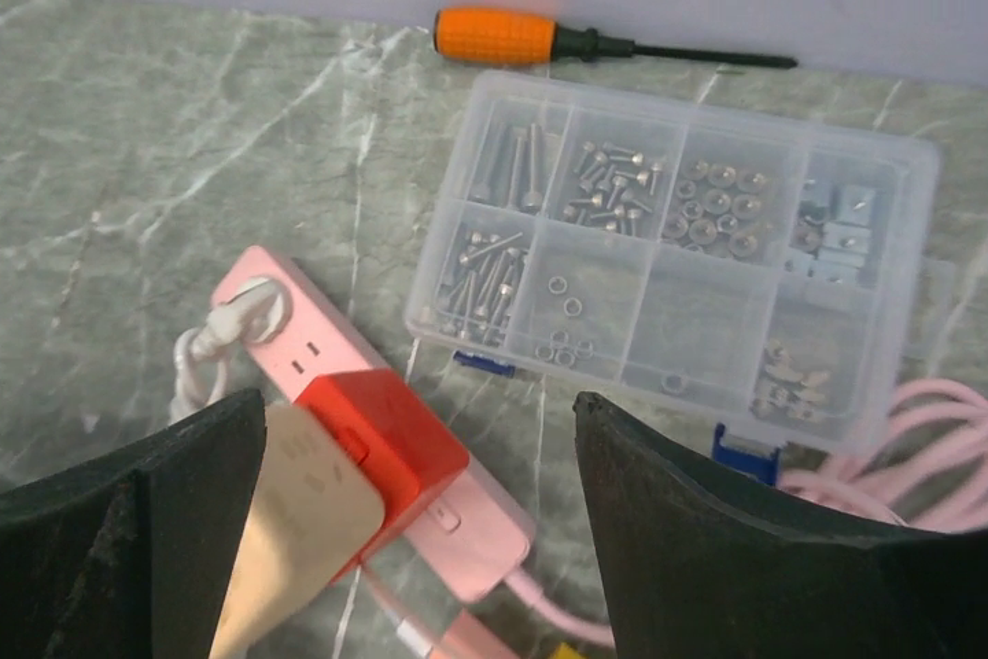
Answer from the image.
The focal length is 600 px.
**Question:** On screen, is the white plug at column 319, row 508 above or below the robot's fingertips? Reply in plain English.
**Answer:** In the photo, the white plug at column 319, row 508 is below the robot's fingertips.

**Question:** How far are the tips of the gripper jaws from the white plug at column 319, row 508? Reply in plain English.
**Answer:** I'd put it at 5.6 cm.

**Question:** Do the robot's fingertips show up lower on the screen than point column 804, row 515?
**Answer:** No.

